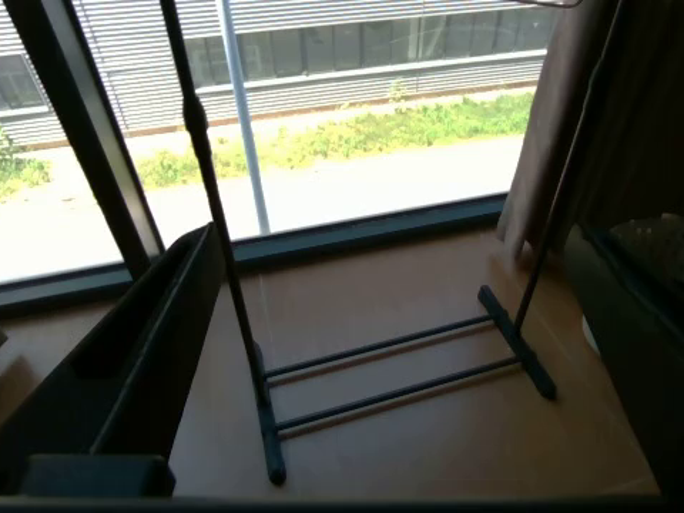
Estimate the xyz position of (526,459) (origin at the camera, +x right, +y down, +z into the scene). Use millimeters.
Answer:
(403, 443, 987)

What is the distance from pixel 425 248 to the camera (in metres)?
1.52

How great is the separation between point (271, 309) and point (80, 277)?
584 mm

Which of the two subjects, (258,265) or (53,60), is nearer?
(53,60)

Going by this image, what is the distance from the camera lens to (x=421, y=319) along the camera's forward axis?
1.29 m

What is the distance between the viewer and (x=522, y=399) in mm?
1096

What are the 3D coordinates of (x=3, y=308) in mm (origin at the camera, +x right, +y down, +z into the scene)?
(-951, 147, 1340)

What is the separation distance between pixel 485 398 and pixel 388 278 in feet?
1.50

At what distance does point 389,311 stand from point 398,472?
453 millimetres

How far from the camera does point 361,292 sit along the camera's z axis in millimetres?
1367

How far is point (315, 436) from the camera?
1044 mm

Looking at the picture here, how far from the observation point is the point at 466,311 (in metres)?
1.31

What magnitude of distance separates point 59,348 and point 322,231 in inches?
32.24

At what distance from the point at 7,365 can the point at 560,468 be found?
54.01 inches

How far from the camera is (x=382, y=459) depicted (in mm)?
998

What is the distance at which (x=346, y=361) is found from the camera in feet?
3.92

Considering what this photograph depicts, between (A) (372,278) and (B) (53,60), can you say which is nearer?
(B) (53,60)

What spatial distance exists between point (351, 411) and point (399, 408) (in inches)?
4.51

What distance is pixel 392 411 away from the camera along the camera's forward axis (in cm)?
108.3

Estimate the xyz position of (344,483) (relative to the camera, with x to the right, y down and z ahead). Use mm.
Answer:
(6, 474, 964)
